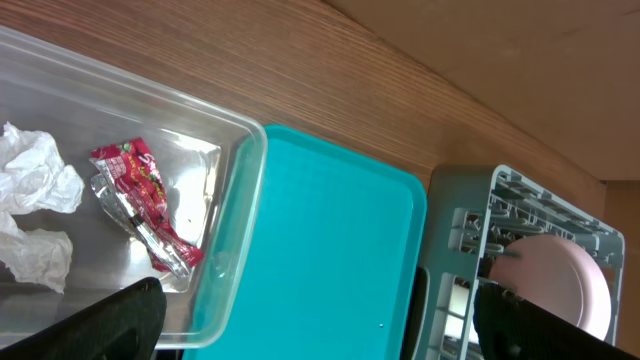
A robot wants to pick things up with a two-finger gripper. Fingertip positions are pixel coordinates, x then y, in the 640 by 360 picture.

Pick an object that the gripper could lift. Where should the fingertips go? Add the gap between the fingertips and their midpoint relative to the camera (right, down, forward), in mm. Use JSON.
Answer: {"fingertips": [[96, 239], [188, 192]], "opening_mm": 88, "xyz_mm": [-168, 32, 309]}

